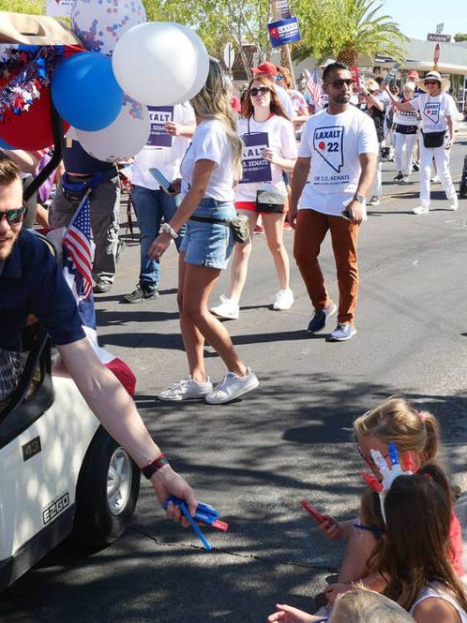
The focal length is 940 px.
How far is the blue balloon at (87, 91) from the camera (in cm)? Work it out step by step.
Edge pixels: (87, 51), (87, 132)
Actual size ≈ 33.2 cm
Apparent size = 132 - 51 = 81 px
Depth = focal length × actual size / apparent size = 940 × 33.2 / 81 = 385.3 cm
